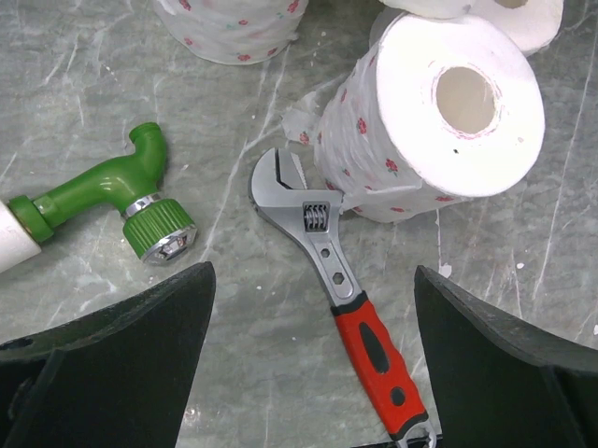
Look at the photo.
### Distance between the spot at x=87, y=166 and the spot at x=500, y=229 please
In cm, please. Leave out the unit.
33.0

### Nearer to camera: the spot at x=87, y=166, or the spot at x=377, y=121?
spot at x=377, y=121

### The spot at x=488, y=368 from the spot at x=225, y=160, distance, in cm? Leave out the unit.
24.6

